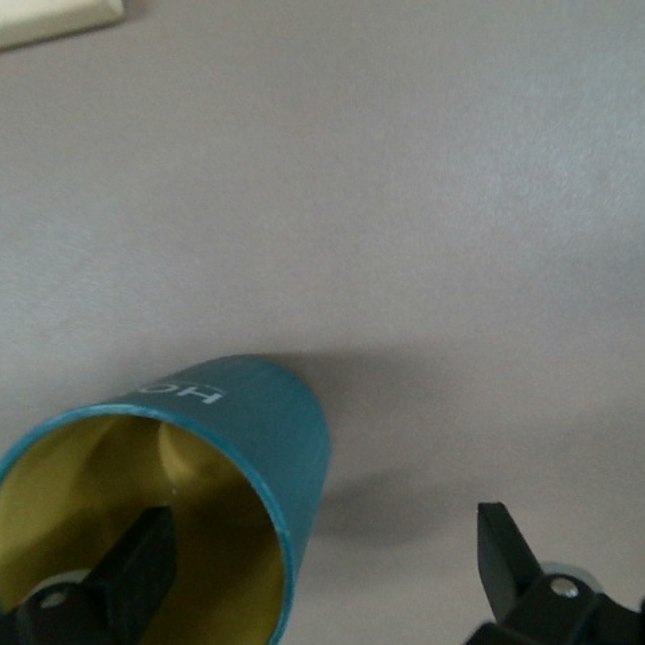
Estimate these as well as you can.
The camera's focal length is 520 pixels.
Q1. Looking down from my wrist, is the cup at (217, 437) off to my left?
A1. Yes

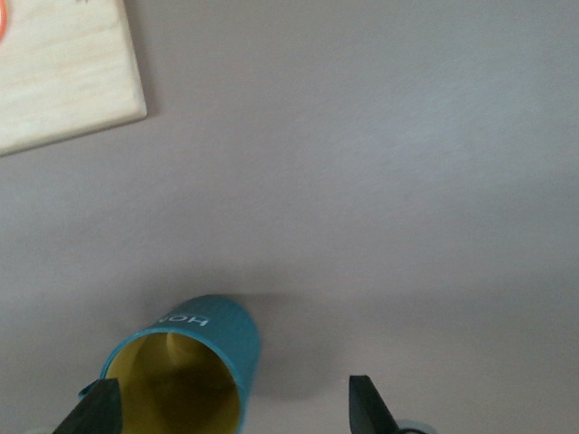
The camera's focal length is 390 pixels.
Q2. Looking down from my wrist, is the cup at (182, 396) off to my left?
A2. Yes

